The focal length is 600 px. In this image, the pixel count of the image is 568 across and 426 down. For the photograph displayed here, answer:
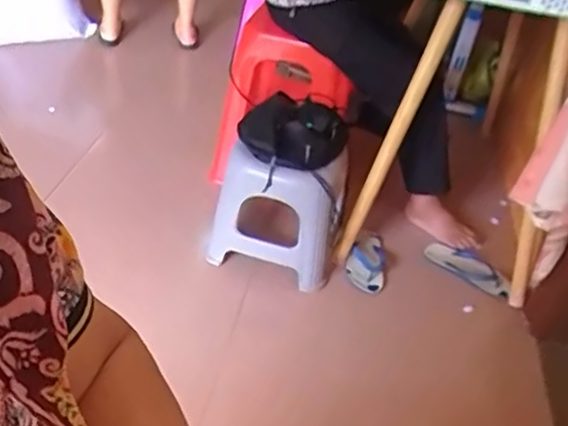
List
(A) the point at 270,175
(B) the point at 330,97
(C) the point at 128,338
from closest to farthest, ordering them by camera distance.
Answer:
(C) the point at 128,338, (A) the point at 270,175, (B) the point at 330,97

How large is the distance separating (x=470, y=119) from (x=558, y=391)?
1255 mm

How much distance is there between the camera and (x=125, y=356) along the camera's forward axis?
351mm

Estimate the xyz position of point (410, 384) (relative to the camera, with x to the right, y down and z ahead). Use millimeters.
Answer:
(321, 436, 1537)

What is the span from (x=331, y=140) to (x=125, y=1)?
4.708 ft

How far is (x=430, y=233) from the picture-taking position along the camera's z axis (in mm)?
1753

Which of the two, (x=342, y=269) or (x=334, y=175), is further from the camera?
(x=342, y=269)

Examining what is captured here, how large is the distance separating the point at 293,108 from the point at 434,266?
1.964ft

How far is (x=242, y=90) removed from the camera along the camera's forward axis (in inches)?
61.38

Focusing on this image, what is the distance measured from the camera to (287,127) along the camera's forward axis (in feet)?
4.53

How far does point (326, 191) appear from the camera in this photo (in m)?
1.38

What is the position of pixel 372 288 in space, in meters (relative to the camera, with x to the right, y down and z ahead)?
(0.222, 0.188, 1.515)

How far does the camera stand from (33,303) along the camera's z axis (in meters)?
0.25

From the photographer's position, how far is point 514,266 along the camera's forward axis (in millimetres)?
2005

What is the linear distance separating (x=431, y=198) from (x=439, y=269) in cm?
20.1

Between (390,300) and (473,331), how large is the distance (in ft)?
0.73

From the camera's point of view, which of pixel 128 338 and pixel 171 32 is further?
pixel 171 32

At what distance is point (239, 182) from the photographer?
4.597ft

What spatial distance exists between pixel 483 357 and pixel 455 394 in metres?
0.12

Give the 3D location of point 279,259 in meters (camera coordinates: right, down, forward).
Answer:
(-0.010, 0.113, 1.471)

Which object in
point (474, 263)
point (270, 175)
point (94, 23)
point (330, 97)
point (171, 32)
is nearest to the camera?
point (270, 175)

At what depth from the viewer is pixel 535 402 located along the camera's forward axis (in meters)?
1.42

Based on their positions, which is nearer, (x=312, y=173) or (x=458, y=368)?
(x=312, y=173)
